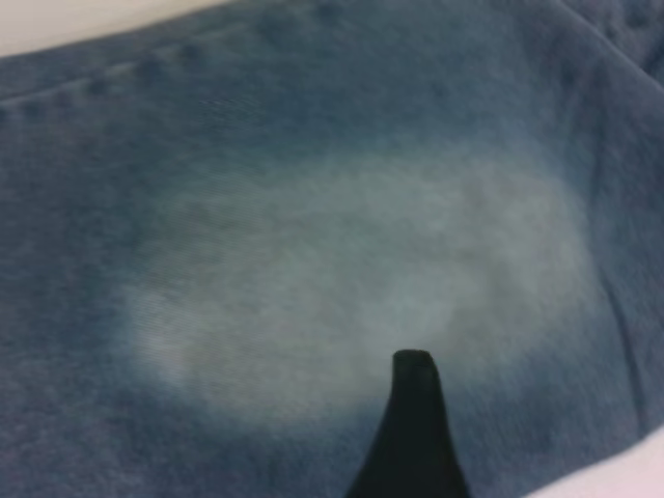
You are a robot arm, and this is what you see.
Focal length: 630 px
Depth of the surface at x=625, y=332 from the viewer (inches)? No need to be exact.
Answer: Looks like 11 in.
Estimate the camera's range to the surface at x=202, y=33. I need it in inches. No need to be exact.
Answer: Around 10 in.
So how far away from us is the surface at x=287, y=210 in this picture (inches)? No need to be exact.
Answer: 10 in, roughly.
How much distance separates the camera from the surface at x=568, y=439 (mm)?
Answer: 255 mm, roughly.
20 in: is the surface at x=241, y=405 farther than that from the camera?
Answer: Nope
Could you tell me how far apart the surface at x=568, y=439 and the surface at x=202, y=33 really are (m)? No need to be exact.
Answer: My estimate is 0.22 m.
